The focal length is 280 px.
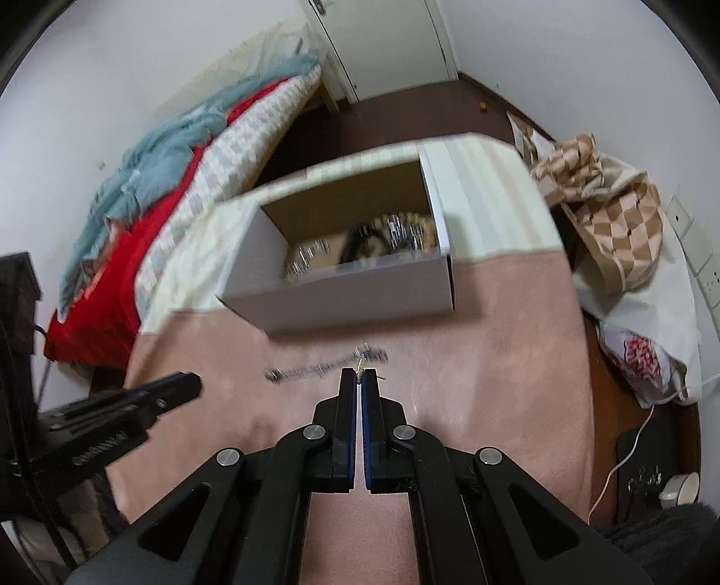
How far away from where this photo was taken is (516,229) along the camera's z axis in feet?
0.730

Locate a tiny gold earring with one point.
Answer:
(360, 370)

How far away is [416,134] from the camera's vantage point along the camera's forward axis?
1.230 metres

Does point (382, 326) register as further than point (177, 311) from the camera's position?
No

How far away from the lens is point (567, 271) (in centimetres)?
18.6

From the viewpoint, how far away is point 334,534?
148 mm

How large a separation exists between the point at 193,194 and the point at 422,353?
0.648 metres

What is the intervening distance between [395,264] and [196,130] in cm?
95.3

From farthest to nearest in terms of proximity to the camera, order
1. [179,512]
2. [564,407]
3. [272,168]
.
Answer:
1. [272,168]
2. [564,407]
3. [179,512]

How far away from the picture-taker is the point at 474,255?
0.741 ft

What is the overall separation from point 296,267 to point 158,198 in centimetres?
61.5

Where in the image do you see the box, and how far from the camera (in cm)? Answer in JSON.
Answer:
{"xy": [342, 299], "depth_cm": 20.0}

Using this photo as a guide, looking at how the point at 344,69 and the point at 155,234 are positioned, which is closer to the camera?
the point at 155,234

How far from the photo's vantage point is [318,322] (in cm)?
23.5

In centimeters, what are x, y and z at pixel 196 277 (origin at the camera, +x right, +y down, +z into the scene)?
(-24.1, -4.2, 36.3)

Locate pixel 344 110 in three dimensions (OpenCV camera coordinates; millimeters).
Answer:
(-107, -1537, 1793)

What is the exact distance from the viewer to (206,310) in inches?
12.53

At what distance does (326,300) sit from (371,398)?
117 millimetres

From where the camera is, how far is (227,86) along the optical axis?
1.496 metres
